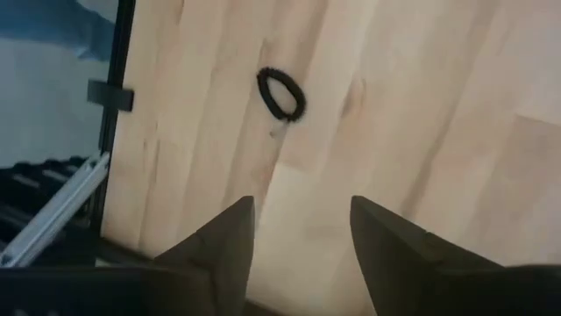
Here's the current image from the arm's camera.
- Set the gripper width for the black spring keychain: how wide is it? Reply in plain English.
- A gripper closing on the black spring keychain needs an opening of about 3.5 cm.
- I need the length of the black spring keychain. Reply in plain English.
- Judging from the image, the black spring keychain is about 6.1 cm long.
